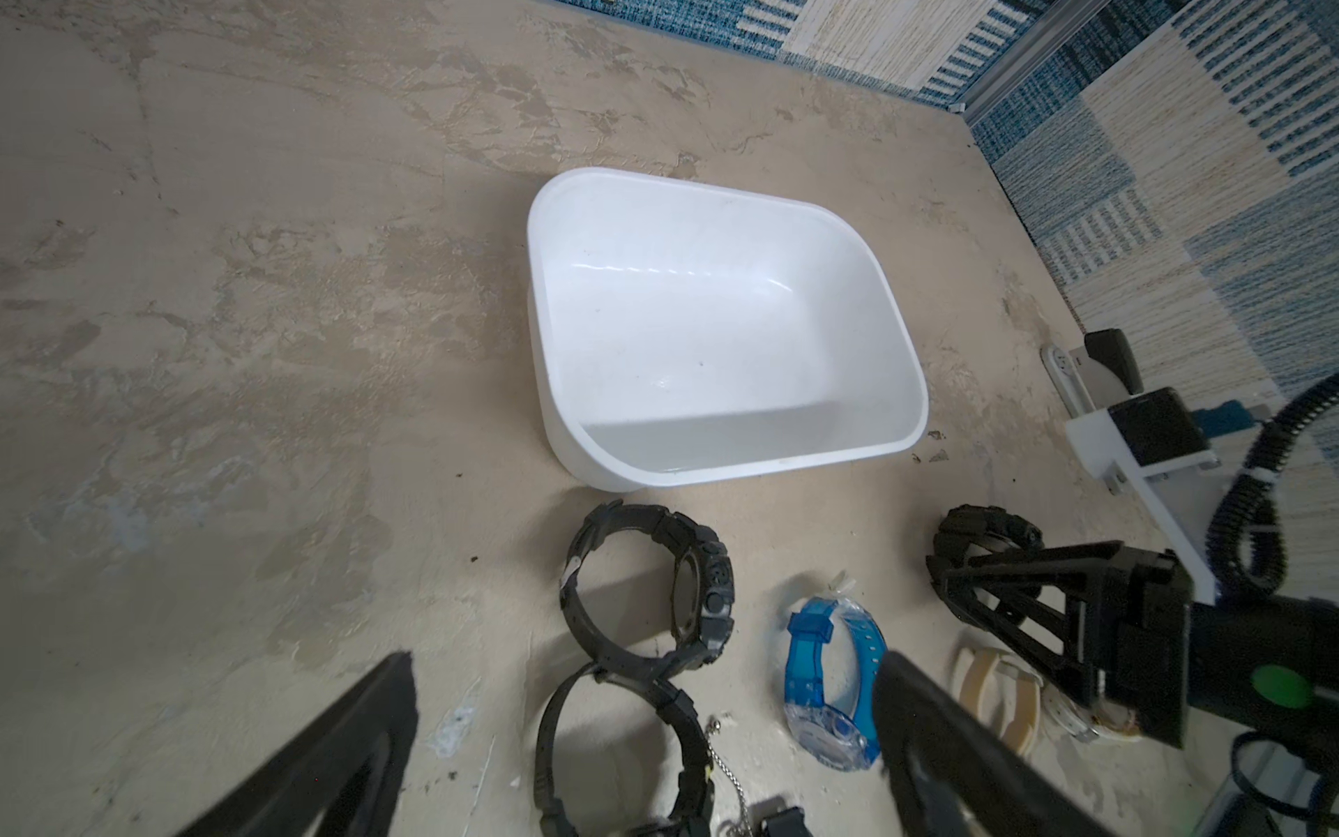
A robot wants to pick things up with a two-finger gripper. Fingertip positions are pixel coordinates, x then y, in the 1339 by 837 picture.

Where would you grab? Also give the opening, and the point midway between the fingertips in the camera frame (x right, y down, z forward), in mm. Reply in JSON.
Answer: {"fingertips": [[793, 757], [831, 584]], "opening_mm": 88, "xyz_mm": [92, 133, 257]}

